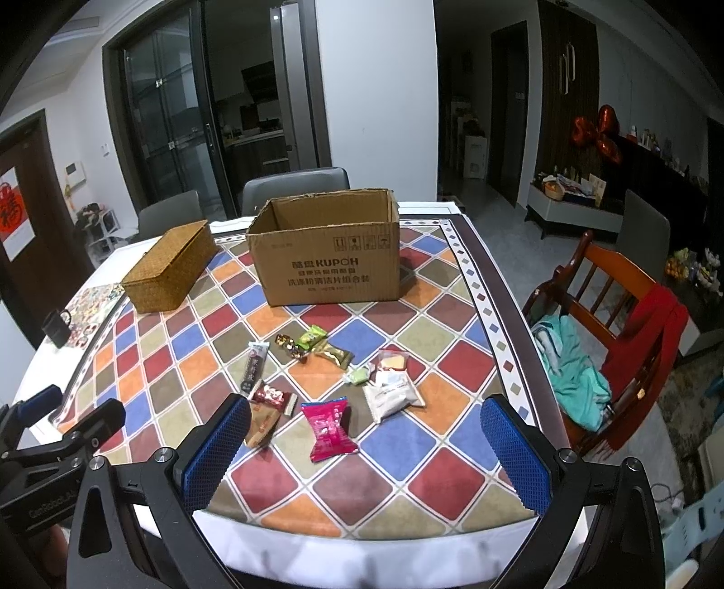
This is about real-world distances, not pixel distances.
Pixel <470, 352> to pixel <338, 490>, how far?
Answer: 25.7 cm.
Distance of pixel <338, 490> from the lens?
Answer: 25.8 cm.
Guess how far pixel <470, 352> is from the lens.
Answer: 38.2 cm.
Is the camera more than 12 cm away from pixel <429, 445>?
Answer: Yes.
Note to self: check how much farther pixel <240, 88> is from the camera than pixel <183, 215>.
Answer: 151.8 cm.
